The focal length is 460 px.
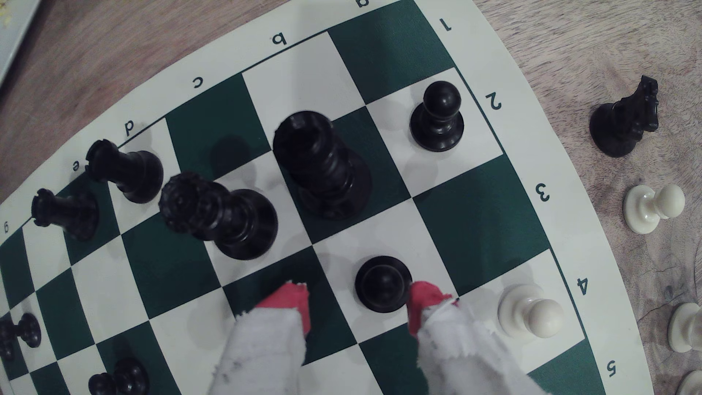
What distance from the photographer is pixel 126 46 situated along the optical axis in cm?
17.5

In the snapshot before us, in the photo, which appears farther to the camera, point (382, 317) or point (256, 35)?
point (256, 35)

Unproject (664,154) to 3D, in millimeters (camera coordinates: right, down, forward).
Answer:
(123, -22, 148)

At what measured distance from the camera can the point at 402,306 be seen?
13.9cm

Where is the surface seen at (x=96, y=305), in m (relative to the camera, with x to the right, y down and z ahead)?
(-0.117, 0.043, 0.155)

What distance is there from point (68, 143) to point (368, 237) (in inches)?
5.98

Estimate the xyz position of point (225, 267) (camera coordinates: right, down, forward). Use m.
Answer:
(-0.051, 0.022, 0.153)

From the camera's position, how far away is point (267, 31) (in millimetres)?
167

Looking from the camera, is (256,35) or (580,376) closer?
(580,376)

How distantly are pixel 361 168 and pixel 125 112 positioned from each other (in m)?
0.110

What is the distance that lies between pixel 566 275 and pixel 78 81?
9.37 inches

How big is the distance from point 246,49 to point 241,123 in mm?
33

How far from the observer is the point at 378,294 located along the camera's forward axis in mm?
132

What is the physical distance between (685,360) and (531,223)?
0.336 feet

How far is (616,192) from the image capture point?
147mm

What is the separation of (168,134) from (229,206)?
0.065 m

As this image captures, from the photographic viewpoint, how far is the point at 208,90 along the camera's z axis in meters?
0.165

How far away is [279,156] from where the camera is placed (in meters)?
0.104

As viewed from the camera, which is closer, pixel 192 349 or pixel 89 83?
pixel 192 349

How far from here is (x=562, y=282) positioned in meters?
0.143

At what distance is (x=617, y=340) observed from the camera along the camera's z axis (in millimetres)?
138
